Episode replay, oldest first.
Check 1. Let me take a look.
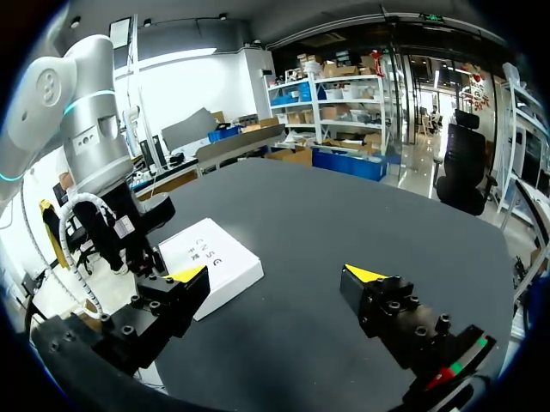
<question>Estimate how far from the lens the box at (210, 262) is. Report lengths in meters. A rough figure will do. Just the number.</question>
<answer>0.3</answer>
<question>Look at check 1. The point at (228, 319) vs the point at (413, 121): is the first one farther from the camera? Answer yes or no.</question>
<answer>no</answer>
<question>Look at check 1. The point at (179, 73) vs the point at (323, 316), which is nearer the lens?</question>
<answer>point at (323, 316)</answer>
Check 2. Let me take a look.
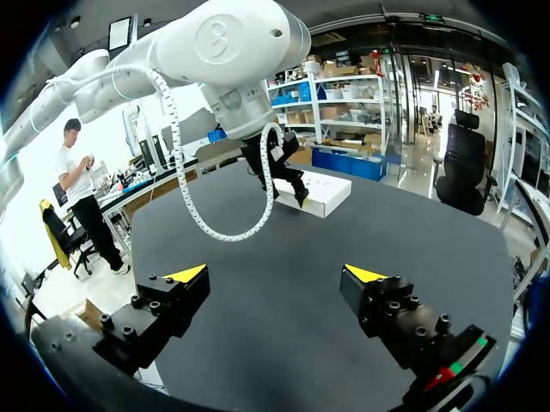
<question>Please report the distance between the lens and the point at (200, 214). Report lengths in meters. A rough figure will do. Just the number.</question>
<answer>0.5</answer>
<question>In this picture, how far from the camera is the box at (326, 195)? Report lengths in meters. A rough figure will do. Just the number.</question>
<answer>0.4</answer>
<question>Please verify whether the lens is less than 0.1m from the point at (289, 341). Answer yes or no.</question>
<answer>no</answer>
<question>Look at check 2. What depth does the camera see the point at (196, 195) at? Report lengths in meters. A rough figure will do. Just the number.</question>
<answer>0.6</answer>
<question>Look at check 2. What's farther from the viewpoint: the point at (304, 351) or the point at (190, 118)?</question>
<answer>point at (190, 118)</answer>
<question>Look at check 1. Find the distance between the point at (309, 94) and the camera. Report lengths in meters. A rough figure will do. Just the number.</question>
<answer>2.7</answer>
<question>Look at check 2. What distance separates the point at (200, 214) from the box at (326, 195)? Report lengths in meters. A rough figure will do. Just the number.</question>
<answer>0.4</answer>
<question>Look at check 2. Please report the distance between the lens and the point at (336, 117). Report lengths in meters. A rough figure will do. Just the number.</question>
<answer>2.5</answer>
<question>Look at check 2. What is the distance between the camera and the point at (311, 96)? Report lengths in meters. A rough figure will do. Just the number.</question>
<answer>2.6</answer>
